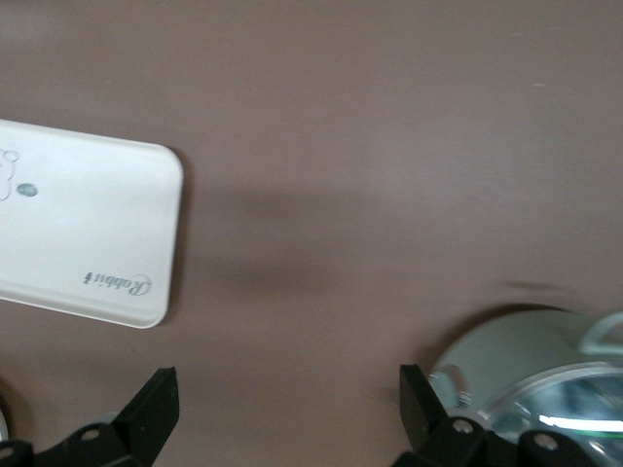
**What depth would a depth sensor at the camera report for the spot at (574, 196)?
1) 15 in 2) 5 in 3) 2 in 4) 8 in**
1)

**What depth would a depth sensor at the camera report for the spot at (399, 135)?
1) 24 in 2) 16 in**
2)

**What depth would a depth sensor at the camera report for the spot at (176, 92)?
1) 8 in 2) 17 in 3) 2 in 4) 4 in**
2)

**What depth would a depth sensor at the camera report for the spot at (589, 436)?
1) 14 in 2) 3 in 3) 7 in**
1)

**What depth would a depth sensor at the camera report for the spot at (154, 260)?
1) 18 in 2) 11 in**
1)

